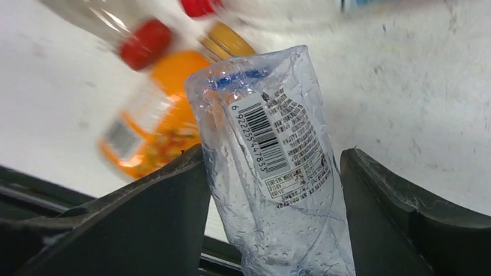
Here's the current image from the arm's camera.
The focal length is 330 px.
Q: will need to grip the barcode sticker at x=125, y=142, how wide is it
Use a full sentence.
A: The real width of the barcode sticker at x=125, y=142 is roughly 1.8 cm.
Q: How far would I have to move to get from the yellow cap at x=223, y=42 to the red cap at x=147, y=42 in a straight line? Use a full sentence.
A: The Euclidean distance from the yellow cap at x=223, y=42 to the red cap at x=147, y=42 measures 5.4 cm.
